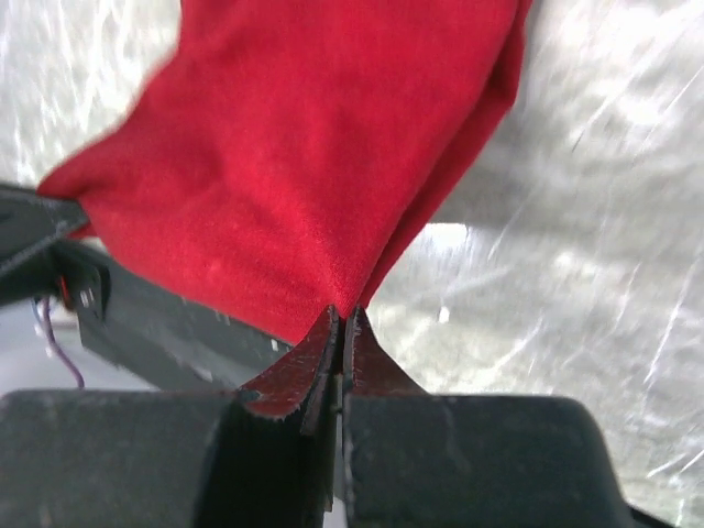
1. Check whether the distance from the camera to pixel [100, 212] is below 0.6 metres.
yep
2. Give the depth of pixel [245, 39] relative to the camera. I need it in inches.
Pixel [245, 39] sits about 10.5 inches away.
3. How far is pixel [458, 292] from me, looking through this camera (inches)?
Roughly 10.5 inches from the viewpoint.
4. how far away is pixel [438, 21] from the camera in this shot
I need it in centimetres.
The depth is 21.7 centimetres.
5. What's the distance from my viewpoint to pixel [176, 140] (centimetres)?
It's 26.4 centimetres away.
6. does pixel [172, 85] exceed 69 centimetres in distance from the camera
nope
